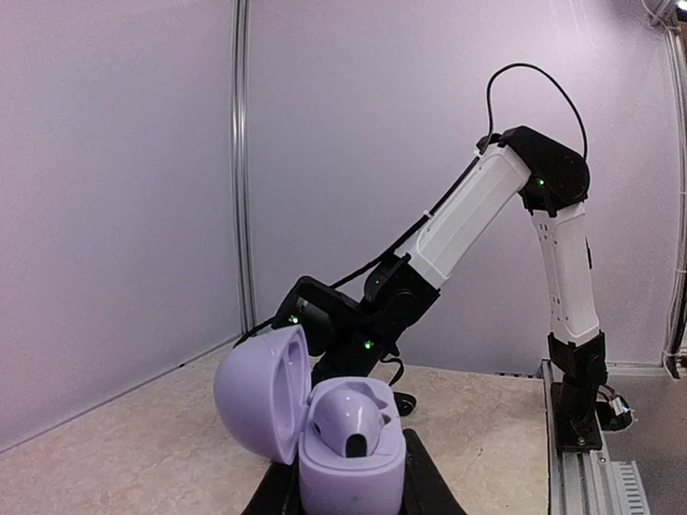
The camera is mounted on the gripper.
how far away is the case seen at (344, 462) from the surface at (346, 194)
Report lengths in centimeters. No need to be exact.
80 centimeters
For this photo, is the surface at (632, 54) or the case seen at (344, 462) closer to the camera?
The case seen at (344, 462)
From where the camera is, is the surface at (346, 194) the more distant one compared to the surface at (118, 451)?
Yes
How far is it from the surface at (632, 54) over to the surface at (581, 159)? Report lengths in centimeters. No need to be exact.
45 centimeters
Is the surface at (559, 382) further back in the scene than the surface at (581, 159)?
Yes
Range to the surface at (322, 159)? Report lengths in centimeters. No need to be exact.
85 centimeters
